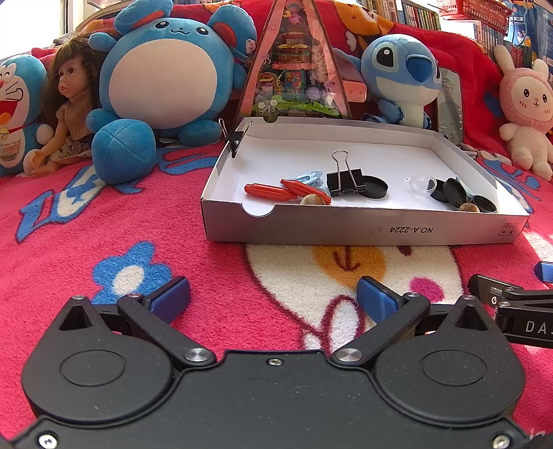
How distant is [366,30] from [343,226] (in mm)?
411

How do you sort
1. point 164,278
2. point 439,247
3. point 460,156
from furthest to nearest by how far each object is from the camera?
point 460,156
point 439,247
point 164,278

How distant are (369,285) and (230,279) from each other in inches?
3.32

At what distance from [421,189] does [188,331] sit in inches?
9.73

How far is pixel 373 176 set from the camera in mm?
252

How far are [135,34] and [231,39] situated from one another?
14.3 cm

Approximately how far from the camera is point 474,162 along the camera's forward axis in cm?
25.1

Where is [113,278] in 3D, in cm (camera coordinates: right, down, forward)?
(-11.2, 4.2, 15.0)

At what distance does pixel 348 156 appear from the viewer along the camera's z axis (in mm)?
312

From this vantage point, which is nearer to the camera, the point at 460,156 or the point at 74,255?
the point at 74,255

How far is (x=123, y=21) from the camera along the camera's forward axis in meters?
0.23

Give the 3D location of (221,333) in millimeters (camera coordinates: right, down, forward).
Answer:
(-29, 62, 127)

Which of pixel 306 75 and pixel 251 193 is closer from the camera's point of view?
pixel 251 193

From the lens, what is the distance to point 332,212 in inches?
6.39

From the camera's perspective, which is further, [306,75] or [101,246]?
[306,75]

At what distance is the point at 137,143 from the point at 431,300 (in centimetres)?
29.9

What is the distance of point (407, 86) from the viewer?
1.027ft

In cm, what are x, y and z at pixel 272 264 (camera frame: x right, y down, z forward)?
(-0.2, 3.1, 16.9)

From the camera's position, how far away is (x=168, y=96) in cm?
28.5

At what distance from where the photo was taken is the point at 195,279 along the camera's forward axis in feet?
0.51

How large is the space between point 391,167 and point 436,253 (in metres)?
0.15

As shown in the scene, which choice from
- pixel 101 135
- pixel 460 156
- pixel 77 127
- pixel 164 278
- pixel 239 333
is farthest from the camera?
pixel 77 127

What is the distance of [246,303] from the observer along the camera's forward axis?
0.14 m
